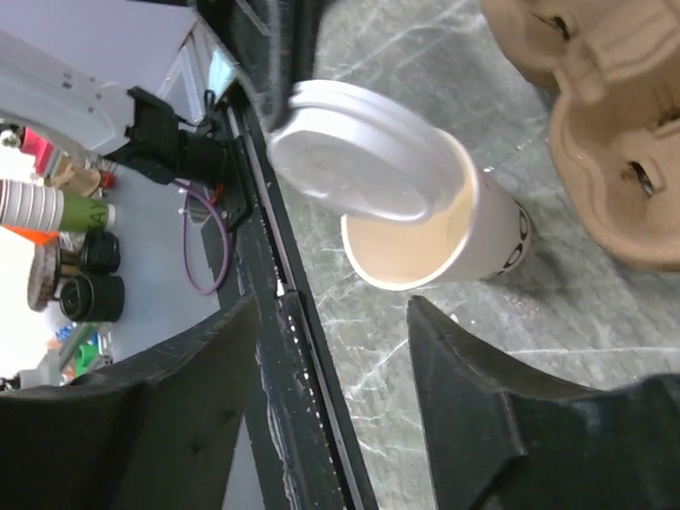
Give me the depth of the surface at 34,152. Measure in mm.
Roughly 1275 millimetres.
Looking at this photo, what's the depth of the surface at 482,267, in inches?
9.2 inches or so.
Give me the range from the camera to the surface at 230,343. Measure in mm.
Depth: 111 millimetres.
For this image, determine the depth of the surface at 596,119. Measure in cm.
Estimated at 21.7 centimetres.
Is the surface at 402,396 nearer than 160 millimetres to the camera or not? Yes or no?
no
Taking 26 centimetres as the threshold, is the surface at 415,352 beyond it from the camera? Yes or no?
no
